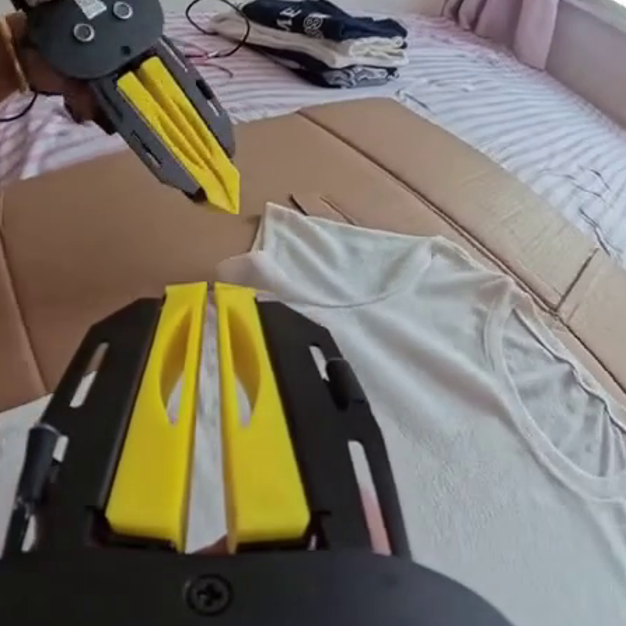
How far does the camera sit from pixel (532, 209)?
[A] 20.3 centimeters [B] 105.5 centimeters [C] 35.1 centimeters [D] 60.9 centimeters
[D]
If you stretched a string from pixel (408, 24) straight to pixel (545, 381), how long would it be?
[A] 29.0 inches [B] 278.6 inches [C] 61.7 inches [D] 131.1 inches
[C]
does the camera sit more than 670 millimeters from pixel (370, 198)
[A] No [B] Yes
[A]
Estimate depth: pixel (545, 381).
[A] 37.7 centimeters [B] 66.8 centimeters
[A]
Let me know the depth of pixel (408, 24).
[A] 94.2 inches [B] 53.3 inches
[B]
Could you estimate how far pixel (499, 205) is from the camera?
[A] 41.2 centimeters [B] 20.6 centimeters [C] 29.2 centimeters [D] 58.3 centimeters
[D]
